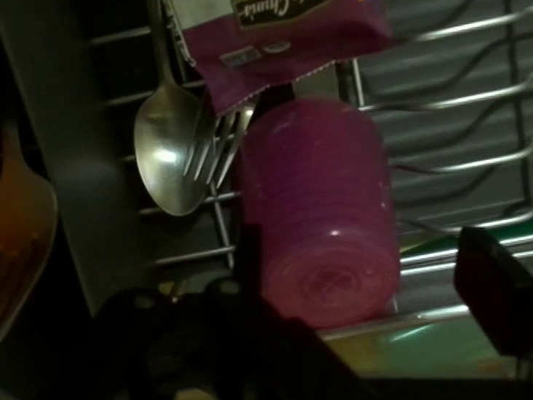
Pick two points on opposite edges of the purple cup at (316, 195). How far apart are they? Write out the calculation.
Real size: about 10.1 cm
Endpoints: (300, 98), (338, 327)
Apparent size = sqrt((338 - 300)^2 + (327 - 98)^2) = 232 px
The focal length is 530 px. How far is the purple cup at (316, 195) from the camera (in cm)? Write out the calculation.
Distance = focal length * real size / apparent size = 530 * 10.1 / 232 = 23.1 cm
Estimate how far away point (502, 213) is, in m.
0.305
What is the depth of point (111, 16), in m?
0.265
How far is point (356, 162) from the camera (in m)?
0.221
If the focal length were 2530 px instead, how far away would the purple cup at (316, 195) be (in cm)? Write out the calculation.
Distance = focal length * real size / apparent size = 2530 * 10.1 / 232 = 110.1 cm
